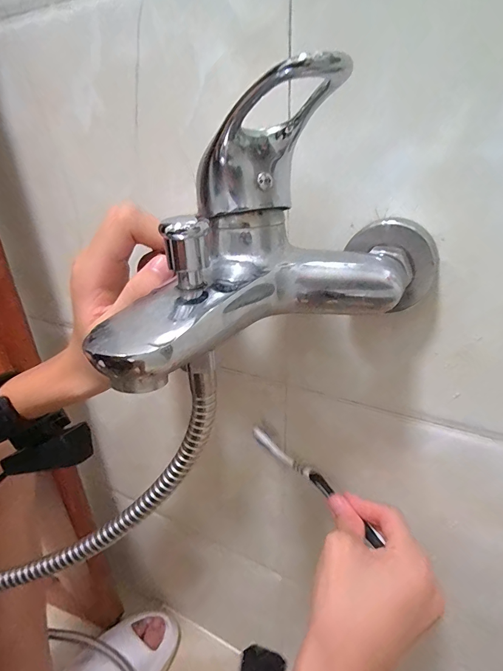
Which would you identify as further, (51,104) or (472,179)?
(51,104)

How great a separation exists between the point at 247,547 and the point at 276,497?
0.12 metres

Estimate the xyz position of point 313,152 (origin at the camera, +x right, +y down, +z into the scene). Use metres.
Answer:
(0.041, -0.122, 0.246)

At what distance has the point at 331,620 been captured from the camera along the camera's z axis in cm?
24.8

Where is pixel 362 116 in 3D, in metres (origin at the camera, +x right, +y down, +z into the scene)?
(0.069, -0.135, 0.227)

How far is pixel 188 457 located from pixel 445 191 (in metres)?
0.22

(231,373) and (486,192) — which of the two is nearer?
(486,192)

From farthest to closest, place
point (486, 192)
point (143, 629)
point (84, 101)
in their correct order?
1. point (143, 629)
2. point (84, 101)
3. point (486, 192)

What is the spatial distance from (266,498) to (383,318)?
0.27 m

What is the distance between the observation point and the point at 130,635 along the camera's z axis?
0.64 meters

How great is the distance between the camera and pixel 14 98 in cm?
34.8

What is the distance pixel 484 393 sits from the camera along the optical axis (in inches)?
10.25

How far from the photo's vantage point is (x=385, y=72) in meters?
0.22

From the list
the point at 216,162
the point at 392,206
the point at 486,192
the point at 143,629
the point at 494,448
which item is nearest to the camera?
the point at 216,162

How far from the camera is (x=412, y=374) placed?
0.911ft

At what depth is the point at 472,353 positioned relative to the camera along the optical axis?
0.25 metres

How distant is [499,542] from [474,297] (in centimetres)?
21.7

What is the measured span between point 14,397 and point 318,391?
9.46 inches

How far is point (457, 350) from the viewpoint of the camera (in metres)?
0.26

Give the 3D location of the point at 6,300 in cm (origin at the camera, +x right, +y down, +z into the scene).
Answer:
(-25.7, -3.7, 38.8)

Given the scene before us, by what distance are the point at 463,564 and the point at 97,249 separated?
1.309 feet

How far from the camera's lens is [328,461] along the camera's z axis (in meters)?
0.35
